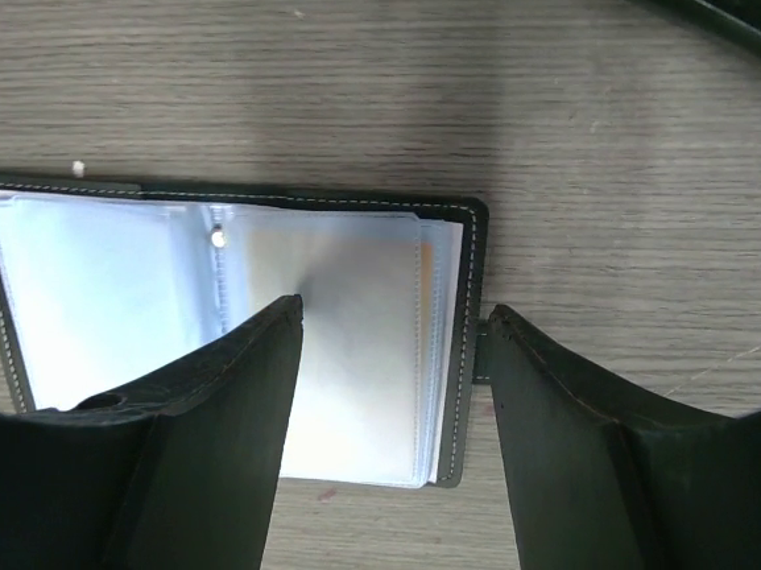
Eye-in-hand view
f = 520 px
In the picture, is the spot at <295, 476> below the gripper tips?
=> yes
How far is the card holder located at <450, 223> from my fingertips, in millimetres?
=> 31 mm
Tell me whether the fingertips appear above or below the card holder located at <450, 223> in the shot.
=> below
